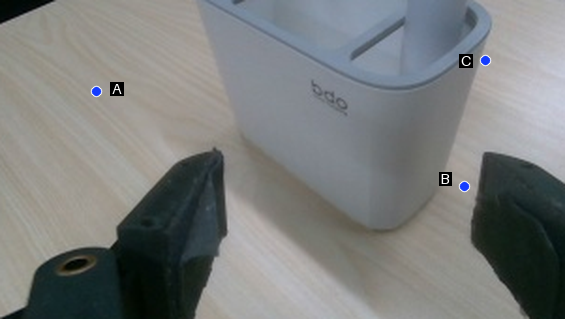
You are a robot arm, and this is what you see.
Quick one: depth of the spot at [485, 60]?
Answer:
Approx. 0.324 m
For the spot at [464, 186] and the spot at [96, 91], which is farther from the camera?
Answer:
The spot at [96, 91]
